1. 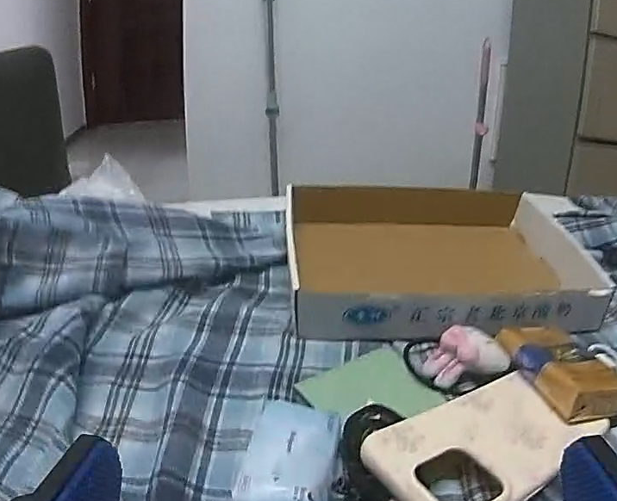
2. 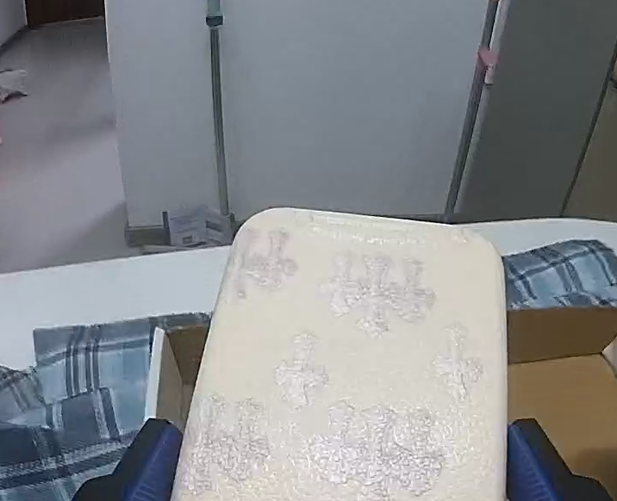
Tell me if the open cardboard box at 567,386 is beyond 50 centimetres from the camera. nope
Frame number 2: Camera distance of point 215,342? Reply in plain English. In camera coordinates, point 215,342 has a depth of 12.1 centimetres.
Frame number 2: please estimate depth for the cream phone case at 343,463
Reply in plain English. As far as I can tell, the cream phone case at 343,463 is 10.3 centimetres from the camera.
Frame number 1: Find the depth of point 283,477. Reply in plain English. Point 283,477 has a depth from the camera of 21.0 centimetres.
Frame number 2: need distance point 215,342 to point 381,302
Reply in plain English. The distance of point 215,342 from point 381,302 is about 4.0 centimetres.
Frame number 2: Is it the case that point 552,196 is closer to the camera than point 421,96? yep
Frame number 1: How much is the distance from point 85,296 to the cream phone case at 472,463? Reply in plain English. The vector from point 85,296 to the cream phone case at 472,463 has a length of 27.7 centimetres.
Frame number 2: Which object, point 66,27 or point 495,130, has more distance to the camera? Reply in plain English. When point 66,27 and point 495,130 are compared by camera distance, the farther is point 66,27.
